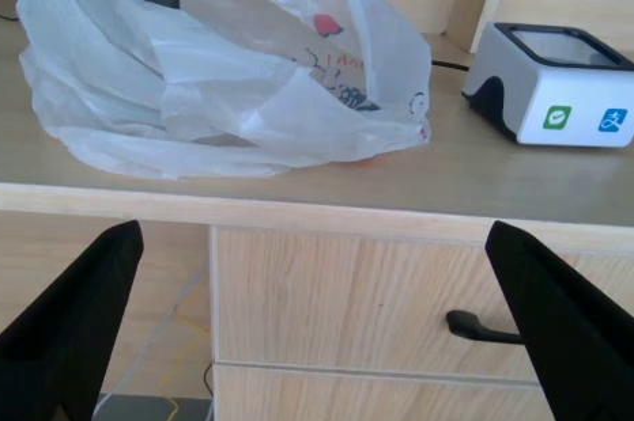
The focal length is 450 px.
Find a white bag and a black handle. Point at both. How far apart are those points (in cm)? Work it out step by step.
White bag: pixel (223, 87), depth ≈ 17.4 cm
Black handle: pixel (465, 326), depth ≈ 29.7 cm
Offset in the image plane ≈ 18.6 cm
Depth offset = 29.7 − 17.4 = 12.3 cm
Distance = √(offset in the image plane² + depth offset²) = √(18.6² + 12.3²) = 22.3 cm
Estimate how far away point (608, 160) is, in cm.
33.2
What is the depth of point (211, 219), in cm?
25.6
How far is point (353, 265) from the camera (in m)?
0.282
